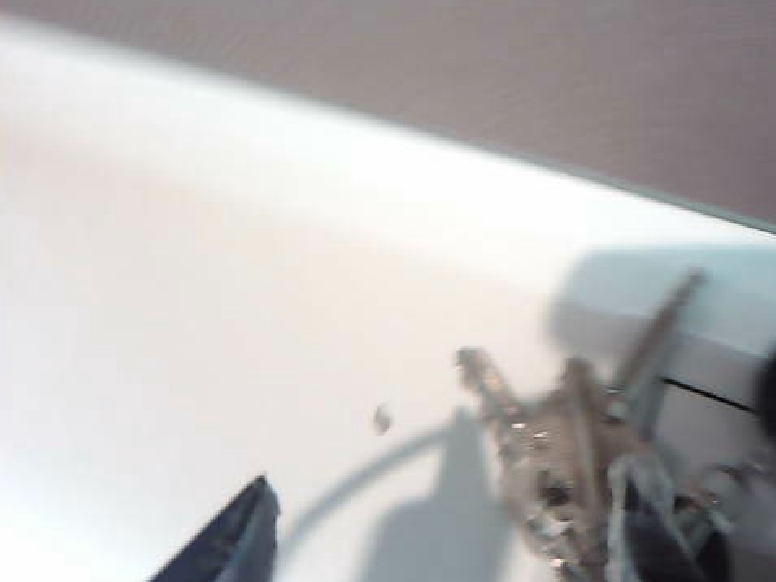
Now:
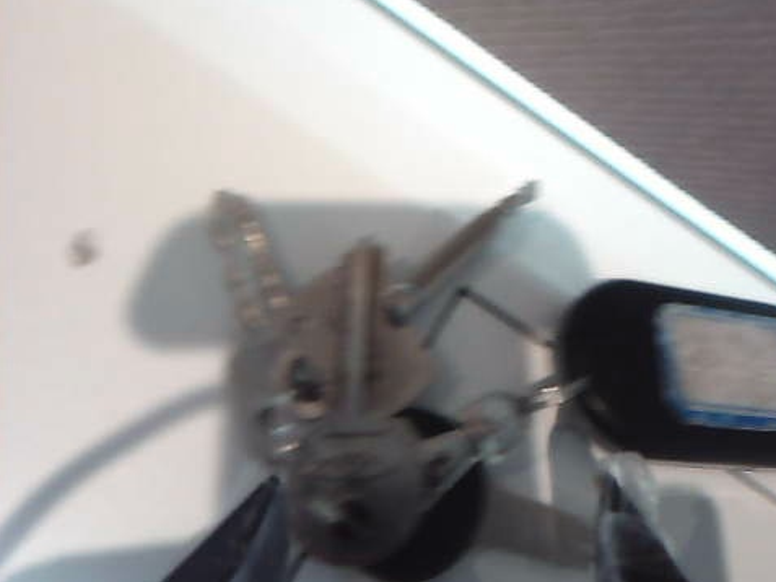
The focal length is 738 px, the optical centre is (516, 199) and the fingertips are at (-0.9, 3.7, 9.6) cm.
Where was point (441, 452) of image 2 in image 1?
[682, 524]
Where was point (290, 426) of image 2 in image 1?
[551, 527]
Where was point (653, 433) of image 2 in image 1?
out of view
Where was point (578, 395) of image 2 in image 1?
out of view
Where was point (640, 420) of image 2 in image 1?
out of view
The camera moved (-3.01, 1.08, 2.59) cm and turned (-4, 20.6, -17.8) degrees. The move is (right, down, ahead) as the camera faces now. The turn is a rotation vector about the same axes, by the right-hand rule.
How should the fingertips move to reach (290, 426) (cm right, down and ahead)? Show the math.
Match in image 1: (551, 527)
Lens distortion: small
Corrected for the turn = (551, 527) rotated by (4, -20.6, 17.8) degrees = (183, 441)
Parallax in x = 183 - 290 = -107 px
Pixels from centre = 183 - 516 = -333 px
Depth = (focal length * move right - pixels from centre * move ahead) / parallax = (738 * (-3.01) - (-333) * 2.59) / (-107) = (-2221.38 - (-862.47)) / (-107) = -1358.91 / (-107) = 12.7 cm
Right of the camera = (x - centre x) * depth / focal length = (290 - 516) * 12.7 / 738 = -3.9 cm
Down from the camera = (y - centre y) * depth / focal length = (426 - 199) * 12.7 / 738 = 3.9 cm
From the fingertips = (right, down, depth) - fingertips = (-3.9, 3.9, 12.7) - (-0.9, 3.7, 9.6) = (-3.0, 0.2, 3.1) cm
Is that point where the fingertips would close? no
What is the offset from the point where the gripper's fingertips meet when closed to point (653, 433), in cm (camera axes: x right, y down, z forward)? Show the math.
Match in image 1: out of view, so can't triangulate
Depth ≈ 14.0 cm
Right of the camera = (x - centre x) * depth / focal length = (653 - 516) * 14.0 / 738 = 2.6 cm
Down from the camera = (y - centre y) * depth / focal length = (433 - 199) * 14.0 / 738 = 4.4 cm
From the fingertips = (right, down, depth) - fingertips = (2.6, 4.4, 14.0) - (-0.9, 3.7, 9.6) = (3.5, 0.7, 4.4) cm
Is that point where the fingertips would close? no
